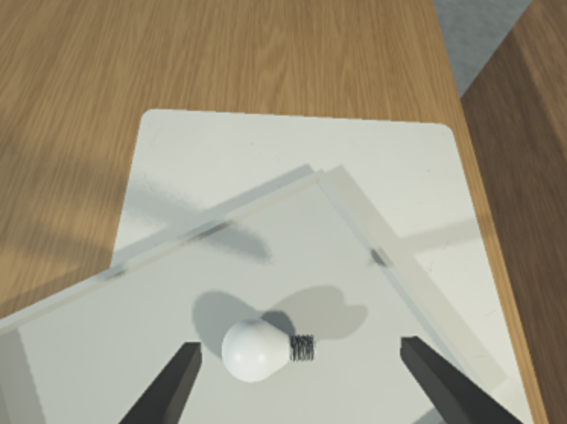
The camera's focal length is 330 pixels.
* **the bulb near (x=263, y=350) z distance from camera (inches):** 7
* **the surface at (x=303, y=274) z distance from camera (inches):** 10
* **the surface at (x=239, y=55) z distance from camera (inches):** 14
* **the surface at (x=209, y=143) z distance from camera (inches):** 12
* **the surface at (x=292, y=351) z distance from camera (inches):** 8
